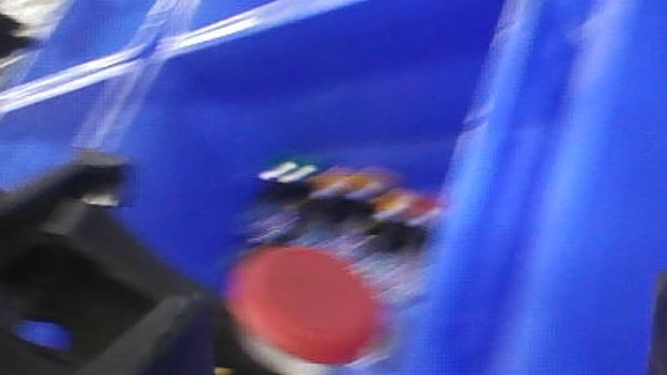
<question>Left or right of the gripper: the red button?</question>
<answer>left</answer>
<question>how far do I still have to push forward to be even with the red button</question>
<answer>5.8 cm</answer>
